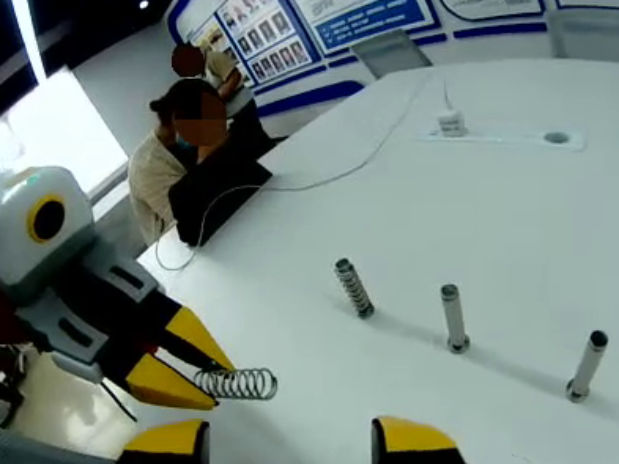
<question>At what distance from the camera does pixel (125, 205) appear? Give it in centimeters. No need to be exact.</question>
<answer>174 cm</answer>
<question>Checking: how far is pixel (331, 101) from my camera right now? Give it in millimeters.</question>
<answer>3019 mm</answer>
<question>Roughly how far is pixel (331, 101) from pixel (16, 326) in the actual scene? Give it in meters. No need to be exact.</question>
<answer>3.18 m</answer>
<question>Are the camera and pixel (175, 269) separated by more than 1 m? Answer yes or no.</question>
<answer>No</answer>
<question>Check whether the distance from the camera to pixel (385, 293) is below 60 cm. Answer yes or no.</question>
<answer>Yes</answer>
